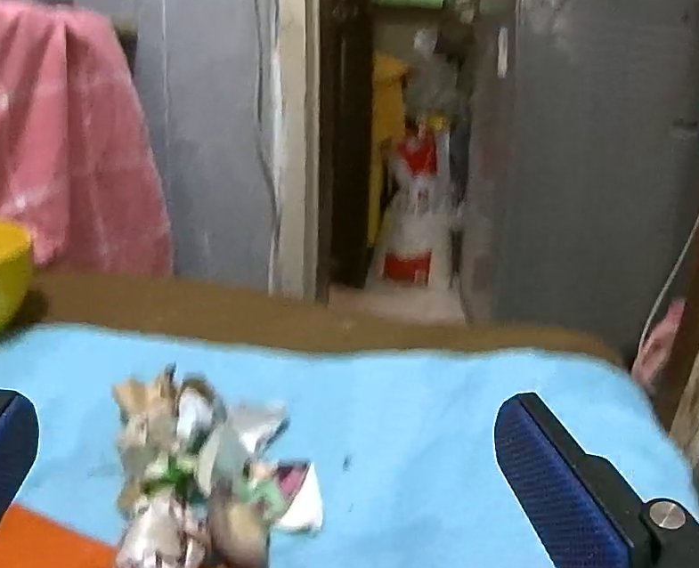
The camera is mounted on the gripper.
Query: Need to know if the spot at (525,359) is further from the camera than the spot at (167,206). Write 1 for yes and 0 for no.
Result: 0
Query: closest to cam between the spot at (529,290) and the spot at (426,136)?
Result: The spot at (529,290).
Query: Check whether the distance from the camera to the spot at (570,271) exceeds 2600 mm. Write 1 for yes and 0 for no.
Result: 0
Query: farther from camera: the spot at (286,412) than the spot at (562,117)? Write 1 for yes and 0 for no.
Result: 0
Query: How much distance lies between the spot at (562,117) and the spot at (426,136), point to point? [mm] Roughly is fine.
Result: 641 mm.
